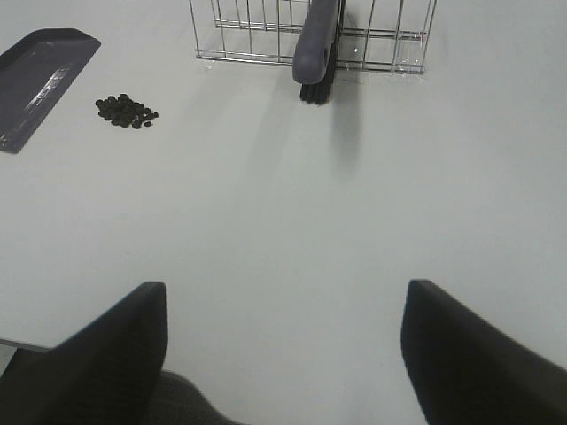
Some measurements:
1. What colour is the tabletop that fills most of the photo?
White
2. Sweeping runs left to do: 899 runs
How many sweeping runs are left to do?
899 runs
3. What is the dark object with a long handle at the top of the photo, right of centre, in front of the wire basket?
A brush
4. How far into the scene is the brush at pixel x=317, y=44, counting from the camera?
approximately 14.3 inches
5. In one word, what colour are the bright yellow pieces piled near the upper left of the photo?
Black
